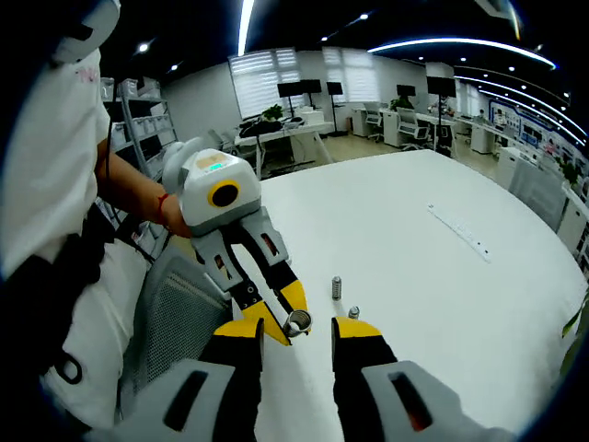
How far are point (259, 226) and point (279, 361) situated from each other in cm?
22.0

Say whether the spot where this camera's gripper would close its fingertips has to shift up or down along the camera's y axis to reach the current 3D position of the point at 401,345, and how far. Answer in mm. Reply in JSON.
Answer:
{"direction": "down", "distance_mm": 125}

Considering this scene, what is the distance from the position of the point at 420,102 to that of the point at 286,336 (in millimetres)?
6179

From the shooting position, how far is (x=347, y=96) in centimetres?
403.8

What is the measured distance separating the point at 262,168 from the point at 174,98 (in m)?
3.28

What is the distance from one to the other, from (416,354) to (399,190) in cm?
53.8

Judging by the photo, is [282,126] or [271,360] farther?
[282,126]

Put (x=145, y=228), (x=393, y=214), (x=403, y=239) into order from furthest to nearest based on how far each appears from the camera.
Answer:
(x=145, y=228) > (x=393, y=214) > (x=403, y=239)

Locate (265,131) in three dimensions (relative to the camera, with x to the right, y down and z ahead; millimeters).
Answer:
(-396, -1164, 2103)

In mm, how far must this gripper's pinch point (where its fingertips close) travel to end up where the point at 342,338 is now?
50

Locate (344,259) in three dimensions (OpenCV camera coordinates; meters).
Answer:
(0.099, 0.067, 0.406)

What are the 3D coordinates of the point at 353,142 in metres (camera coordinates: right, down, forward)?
(1.232, -1.910, 3.897)

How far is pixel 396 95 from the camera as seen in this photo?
4.10 meters

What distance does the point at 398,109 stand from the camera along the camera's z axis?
2790 millimetres

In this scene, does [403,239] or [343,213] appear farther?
[343,213]

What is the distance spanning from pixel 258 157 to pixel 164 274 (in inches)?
79.54

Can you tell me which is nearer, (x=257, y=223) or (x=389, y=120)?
(x=257, y=223)

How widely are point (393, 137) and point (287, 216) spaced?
12.162 feet

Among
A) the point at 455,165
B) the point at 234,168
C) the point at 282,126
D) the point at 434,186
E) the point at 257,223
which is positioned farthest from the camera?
the point at 282,126

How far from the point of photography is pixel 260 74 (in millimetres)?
3396

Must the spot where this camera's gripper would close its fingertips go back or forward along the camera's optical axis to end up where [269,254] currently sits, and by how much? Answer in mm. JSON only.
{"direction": "forward", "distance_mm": 53}

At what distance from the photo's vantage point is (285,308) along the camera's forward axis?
168 mm

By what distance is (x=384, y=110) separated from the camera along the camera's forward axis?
3.41m

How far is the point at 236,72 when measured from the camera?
10.609 ft

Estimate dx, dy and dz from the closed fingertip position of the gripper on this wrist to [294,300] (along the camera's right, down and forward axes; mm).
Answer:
(-7, 2, 36)

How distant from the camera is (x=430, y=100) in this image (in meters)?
3.55

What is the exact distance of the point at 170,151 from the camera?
0.443 ft
